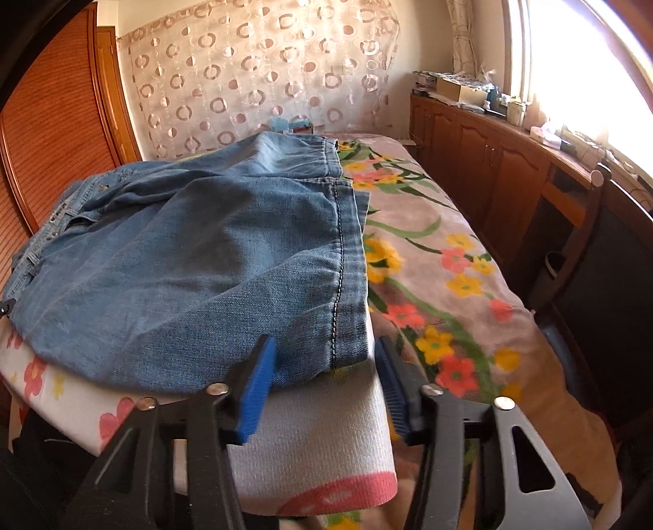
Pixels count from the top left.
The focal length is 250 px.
From the camera's viewpoint, the farther of the point at (526,259) and the patterned curtain @ (261,73) is the patterned curtain @ (261,73).
From the point at (292,395) to the patterned curtain @ (261,73) it is 210.2 cm.
From where the picture was taken, the point at (459,196) is about 135.4 cm away.
